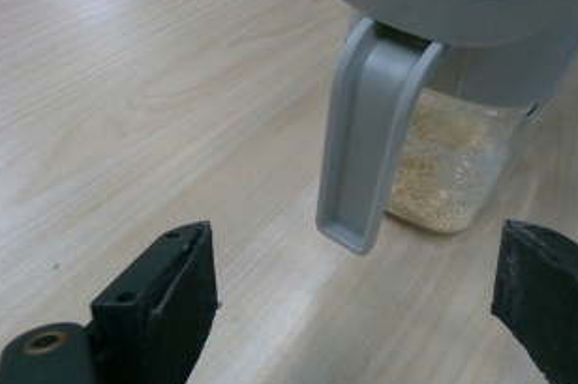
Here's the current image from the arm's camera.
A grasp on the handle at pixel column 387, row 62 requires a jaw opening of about 0.02 metres.
